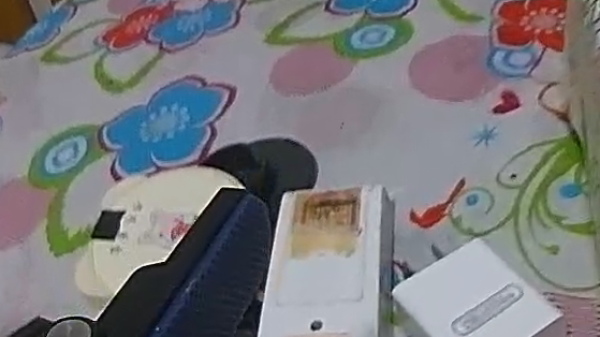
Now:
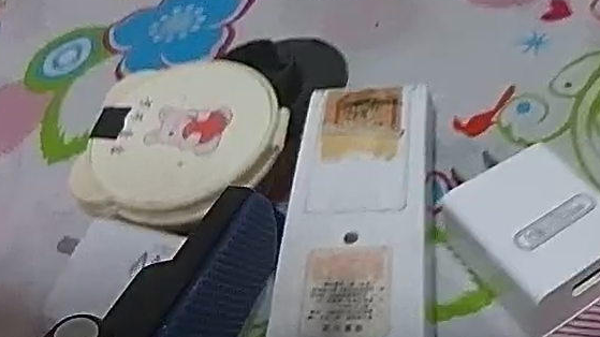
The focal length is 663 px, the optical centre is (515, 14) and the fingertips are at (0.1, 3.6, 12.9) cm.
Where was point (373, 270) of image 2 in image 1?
out of view
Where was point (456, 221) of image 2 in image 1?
[405, 310]
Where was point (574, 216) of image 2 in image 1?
[505, 304]
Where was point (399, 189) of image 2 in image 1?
[358, 282]
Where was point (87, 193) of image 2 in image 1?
[91, 289]
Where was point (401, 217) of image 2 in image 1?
[359, 306]
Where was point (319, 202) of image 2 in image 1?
[289, 295]
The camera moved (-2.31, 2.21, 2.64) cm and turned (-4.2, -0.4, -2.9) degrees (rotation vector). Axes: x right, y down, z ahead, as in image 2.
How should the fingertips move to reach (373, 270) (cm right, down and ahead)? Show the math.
In image 1: out of view, so can't triangulate
Estimated depth ~ 17.0 cm
Right of the camera ~ -3.9 cm
Down from the camera ~ 7.0 cm
Offset = (right, down, depth) - fingertips = (-3.9, 7.0, 17.0) - (0.1, 3.6, 12.9) = (-4.0, 3.4, 4.1) cm
Between the fingers? no
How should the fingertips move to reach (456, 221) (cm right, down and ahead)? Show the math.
In image 1: (405, 310)
Lens distortion: too large to triangulate
Estimated depth ~ 18.2 cm
Right of the camera ~ -1.7 cm
Down from the camera ~ 5.9 cm
Offset = (right, down, depth) - fingertips = (-1.7, 5.9, 18.2) - (0.1, 3.6, 12.9) = (-1.8, 2.3, 5.3) cm
Between the fingers? no
